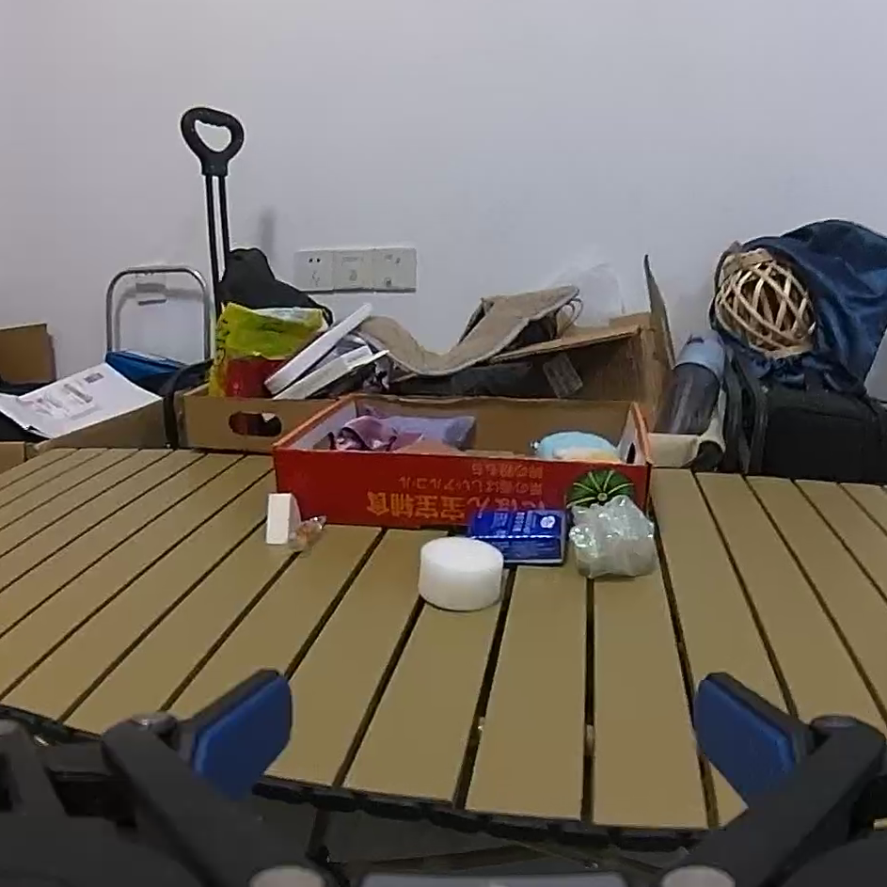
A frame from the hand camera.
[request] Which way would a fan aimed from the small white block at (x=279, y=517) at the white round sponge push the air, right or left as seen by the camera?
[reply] right
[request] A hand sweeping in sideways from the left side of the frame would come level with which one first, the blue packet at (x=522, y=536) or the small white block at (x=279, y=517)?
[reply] the small white block
